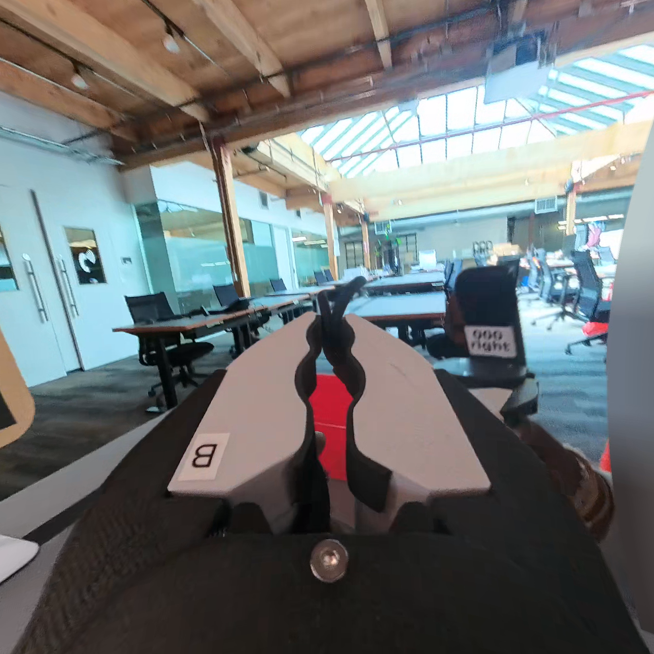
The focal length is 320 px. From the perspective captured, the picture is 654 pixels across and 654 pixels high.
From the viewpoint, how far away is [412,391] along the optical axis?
0.09m

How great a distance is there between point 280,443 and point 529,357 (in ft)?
12.20

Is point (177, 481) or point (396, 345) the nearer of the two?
point (177, 481)

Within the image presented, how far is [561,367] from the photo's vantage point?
9.149ft

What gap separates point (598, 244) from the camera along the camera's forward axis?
180.38 inches

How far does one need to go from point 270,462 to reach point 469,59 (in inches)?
187.52

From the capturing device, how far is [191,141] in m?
4.81

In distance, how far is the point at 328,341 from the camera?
13.2 cm

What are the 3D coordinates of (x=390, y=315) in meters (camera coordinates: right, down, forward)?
(0.384, -0.063, 1.911)

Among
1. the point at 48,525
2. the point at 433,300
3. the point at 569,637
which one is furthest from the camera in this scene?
the point at 433,300

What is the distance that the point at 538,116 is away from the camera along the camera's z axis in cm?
478.8

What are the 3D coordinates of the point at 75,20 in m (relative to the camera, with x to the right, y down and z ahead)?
(-2.163, -2.624, 2.926)

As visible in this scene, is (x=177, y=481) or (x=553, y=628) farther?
(x=177, y=481)

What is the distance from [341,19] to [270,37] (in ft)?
2.47

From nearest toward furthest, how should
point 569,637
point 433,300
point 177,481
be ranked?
point 569,637
point 177,481
point 433,300

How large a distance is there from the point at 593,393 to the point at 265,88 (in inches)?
192.52

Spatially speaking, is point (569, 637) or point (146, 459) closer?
point (569, 637)

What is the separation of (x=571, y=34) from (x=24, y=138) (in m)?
5.97

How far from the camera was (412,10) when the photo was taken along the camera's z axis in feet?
10.77

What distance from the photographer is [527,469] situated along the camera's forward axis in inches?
2.56

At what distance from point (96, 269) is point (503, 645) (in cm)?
599.0

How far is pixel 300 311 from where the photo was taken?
487.1 cm

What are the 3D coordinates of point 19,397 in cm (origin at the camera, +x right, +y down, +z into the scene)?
(-43.2, 10.1, 45.5)
